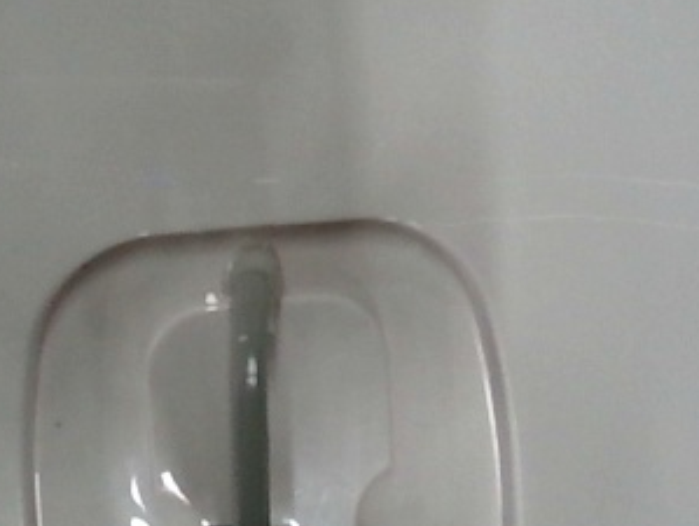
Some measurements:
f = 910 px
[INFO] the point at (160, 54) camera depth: 19.7 cm
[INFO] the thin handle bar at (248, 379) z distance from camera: 19.1 cm
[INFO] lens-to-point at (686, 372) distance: 21.4 cm
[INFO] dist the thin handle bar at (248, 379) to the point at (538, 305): 7.2 cm
